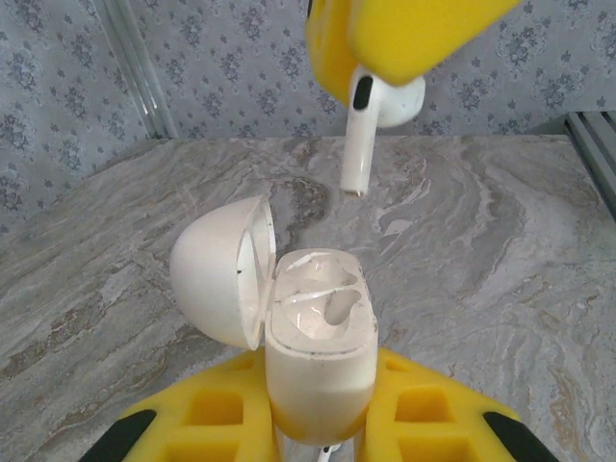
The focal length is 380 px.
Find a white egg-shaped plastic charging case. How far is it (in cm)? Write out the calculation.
Position in the image: (309, 298)
Edge pixels: (208, 213), (368, 403)
Apparent span = √((368 − 208)² + (403 − 213)²) = 248 px
True span ≈ 4.8 cm
Distance from the camera = focal length × true span / apparent span = 380 × 4.8 / 248 = 7.4 cm
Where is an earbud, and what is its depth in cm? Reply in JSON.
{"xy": [381, 105], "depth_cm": 7.7}
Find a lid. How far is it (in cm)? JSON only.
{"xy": [223, 255], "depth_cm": 6.8}
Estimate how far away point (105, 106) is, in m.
0.67
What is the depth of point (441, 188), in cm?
44.3
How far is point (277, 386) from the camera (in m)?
0.06
